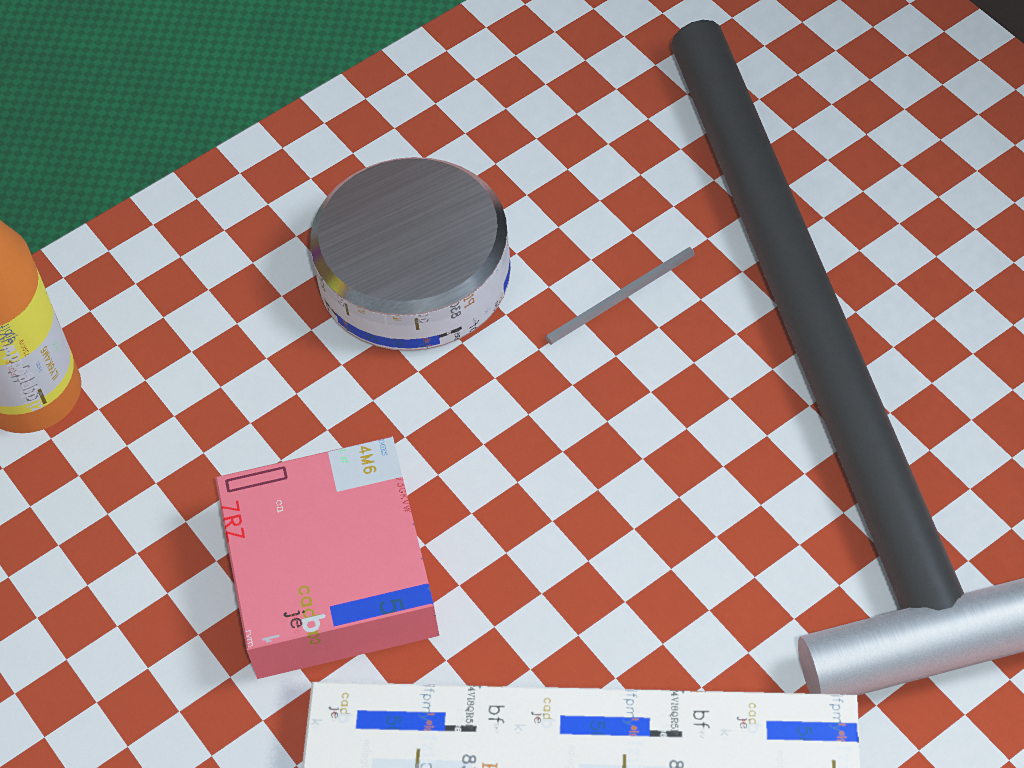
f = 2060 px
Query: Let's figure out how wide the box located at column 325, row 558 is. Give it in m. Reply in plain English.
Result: Close to 0.073 m.
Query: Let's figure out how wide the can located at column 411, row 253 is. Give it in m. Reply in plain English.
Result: Close to 0.083 m.
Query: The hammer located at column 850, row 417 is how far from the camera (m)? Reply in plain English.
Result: Estimated at 0.832 m.
